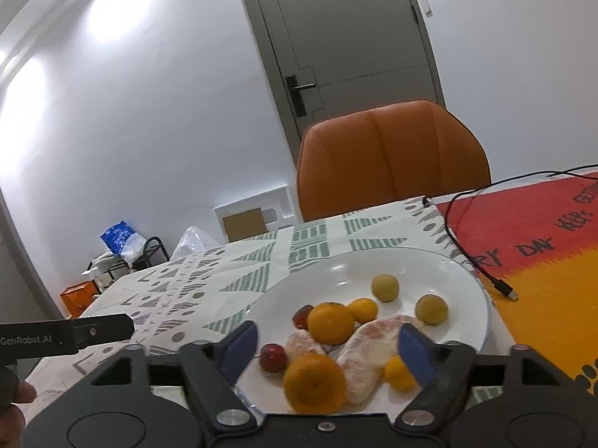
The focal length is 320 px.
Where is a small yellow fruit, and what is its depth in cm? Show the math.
Position in the image: (384, 284)
Endpoints: (371, 288), (399, 288)
Size in pixels = 399 - 371 = 28 px
True size ~ 2.6 cm
Depth = focal length * true size / size in pixels = 320 * 2.6 / 28 = 29.7 cm
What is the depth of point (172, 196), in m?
1.782
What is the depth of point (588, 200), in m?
0.363
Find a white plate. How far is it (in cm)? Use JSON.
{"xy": [342, 279], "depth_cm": 32.5}
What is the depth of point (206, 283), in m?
0.449
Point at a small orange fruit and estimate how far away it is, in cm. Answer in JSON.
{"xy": [365, 309], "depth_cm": 26.9}
